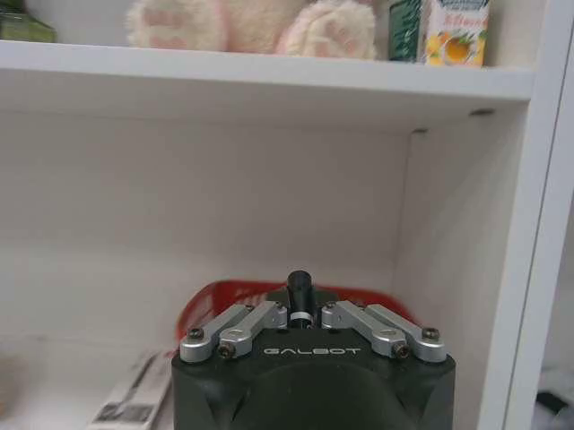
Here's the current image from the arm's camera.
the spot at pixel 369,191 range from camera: 46 cm.
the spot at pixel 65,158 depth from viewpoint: 47 cm.
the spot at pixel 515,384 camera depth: 24 cm.
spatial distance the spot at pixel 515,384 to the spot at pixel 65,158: 54 cm.
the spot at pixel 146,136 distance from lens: 46 cm.
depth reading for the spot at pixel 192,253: 48 cm.
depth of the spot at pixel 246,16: 30 cm.
